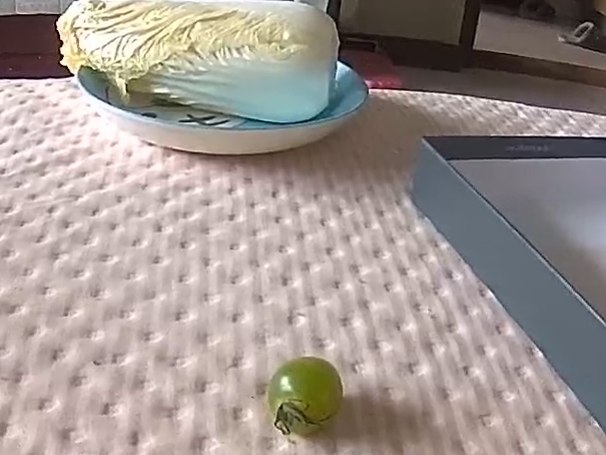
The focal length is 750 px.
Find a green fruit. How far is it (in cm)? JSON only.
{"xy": [304, 388], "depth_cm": 27.2}
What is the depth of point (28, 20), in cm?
170.8
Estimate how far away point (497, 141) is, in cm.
43.8
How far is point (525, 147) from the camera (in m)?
0.444
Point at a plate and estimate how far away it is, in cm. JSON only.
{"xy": [220, 139], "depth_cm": 44.8}
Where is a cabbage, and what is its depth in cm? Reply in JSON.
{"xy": [231, 57], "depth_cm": 47.0}
